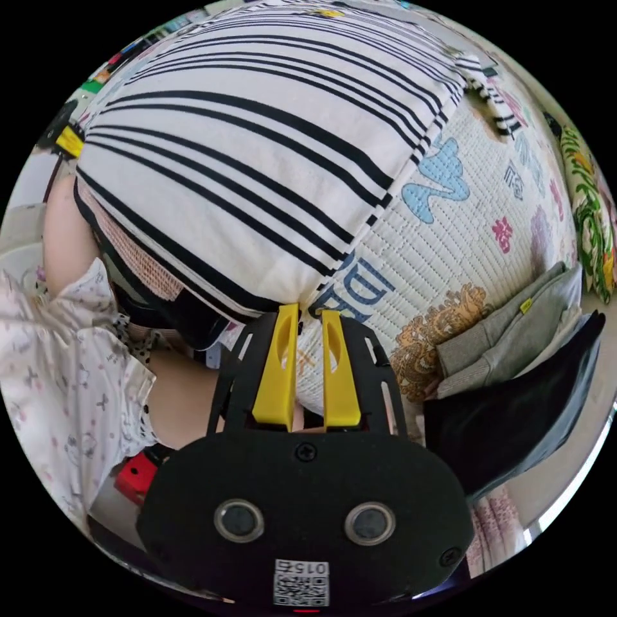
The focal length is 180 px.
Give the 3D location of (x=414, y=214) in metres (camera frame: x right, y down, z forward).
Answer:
(0.126, -0.120, 0.177)

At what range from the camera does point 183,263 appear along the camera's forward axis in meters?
0.17

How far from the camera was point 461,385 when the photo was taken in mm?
198

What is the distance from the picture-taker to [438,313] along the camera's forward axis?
221 millimetres

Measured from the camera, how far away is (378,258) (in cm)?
19.7

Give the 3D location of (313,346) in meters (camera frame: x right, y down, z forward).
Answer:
(0.006, 0.038, 0.225)

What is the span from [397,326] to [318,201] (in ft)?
0.60

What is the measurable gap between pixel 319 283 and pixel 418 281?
12.9 cm

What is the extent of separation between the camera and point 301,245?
6.98 inches

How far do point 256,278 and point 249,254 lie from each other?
2.7cm

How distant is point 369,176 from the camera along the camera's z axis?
0.15 metres

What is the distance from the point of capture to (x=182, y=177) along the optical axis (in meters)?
0.14

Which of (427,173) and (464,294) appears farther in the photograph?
(464,294)

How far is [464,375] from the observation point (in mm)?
198

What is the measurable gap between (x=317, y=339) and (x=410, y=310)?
0.423ft

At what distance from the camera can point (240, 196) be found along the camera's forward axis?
0.504 feet

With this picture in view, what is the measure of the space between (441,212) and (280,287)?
227 millimetres

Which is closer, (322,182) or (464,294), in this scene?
(322,182)

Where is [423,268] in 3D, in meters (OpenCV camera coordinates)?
(0.145, -0.059, 0.200)

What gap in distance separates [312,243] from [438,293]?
0.18m
